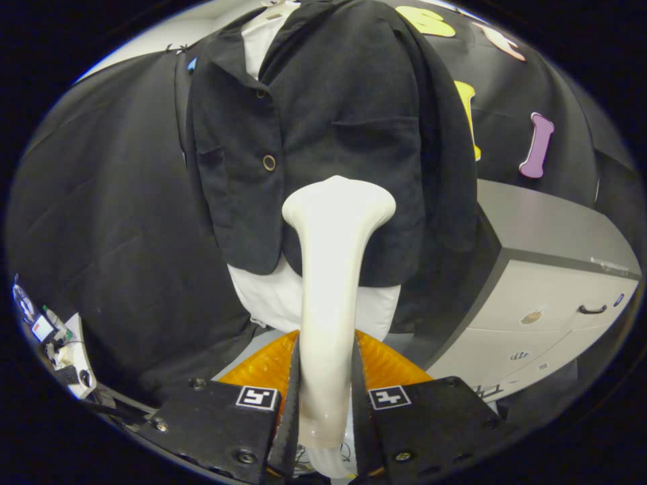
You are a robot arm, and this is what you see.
Query: Is point (361, 87) less than 300 millimeters away from where the picture was taken?
(1) Yes
(2) No
Result: (1)
Query: What's the extra depth of point (290, 187) beyond point (313, 287)?
(1) 72 millimeters
(2) 137 millimeters
(3) 37 millimeters
(4) 20 millimeters
Result: (2)
Query: What's the range from the camera to point (510, 250)?
(1) 161 millimeters
(2) 83 millimeters
(3) 608 millimeters
(4) 313 millimeters
Result: (1)
Query: Tell me whether point (329, 87) is closer to the camera than point (259, 124).
(1) Yes
(2) No
Result: (1)
Query: Calculate the distance from point (290, 187) to point (466, 123).
(1) 114 millimeters
(2) 1112 millimeters
(3) 521 millimeters
(4) 244 millimeters
Result: (4)
Query: Work out how far point (466, 123) is from the camera's viewpoint.
(1) 176 millimeters
(2) 113 millimeters
(3) 73 millimeters
(4) 275 millimeters
Result: (1)
Query: Compute the norm of the vector from point (313, 287) to point (259, 124).
(1) 237 millimeters
(2) 153 millimeters
Result: (1)
